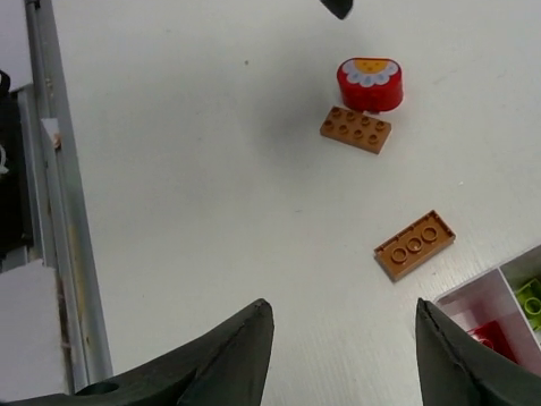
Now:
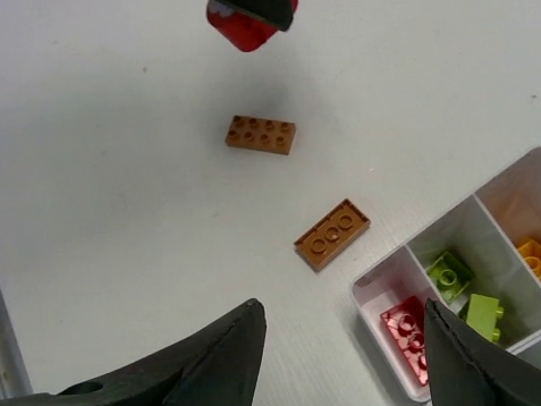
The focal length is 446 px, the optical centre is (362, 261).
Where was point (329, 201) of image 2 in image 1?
[415, 210]
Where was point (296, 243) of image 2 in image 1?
[376, 249]
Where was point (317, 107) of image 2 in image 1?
[411, 113]
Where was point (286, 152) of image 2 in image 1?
[377, 151]
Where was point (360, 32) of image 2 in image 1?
[464, 40]
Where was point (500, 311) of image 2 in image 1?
out of view
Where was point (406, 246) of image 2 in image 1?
[499, 270]
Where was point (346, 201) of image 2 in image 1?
[432, 212]
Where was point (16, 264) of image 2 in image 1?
[110, 236]
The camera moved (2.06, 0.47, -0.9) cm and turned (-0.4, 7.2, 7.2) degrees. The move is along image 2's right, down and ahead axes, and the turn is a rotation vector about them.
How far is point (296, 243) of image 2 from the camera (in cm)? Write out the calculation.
Same point in image 1: (376, 249)
Lens distortion: small
Without the rotation = (376, 249) rotated by (0.4, -7.2, -7.2) degrees = (318, 248)
Parallax in x = 318 - 296 = 22 px
Pixels from centre = 318 - 362 = -44 px
Depth = (focal length * move right - pixels from centre * move ahead) / parallax = (446 * 2.06 - (-44) * (-0.9)) / 22 = (918.76 - 39.6) / 22 = 879.16 / 22 = 40.0 cm
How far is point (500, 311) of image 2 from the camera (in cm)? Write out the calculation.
Same point in image 1: out of view, so can't triangulate
Estimated depth ~ 30.8 cm
